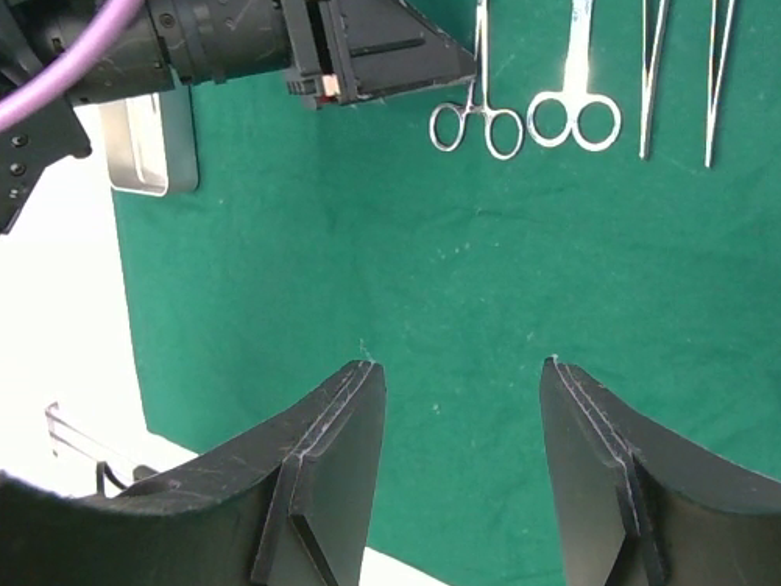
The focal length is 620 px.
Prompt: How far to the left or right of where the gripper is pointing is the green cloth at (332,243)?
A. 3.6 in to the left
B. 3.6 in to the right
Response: A

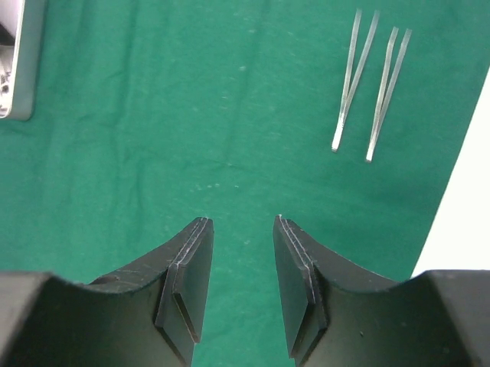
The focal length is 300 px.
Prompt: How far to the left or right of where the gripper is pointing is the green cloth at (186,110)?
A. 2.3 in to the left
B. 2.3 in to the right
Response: A

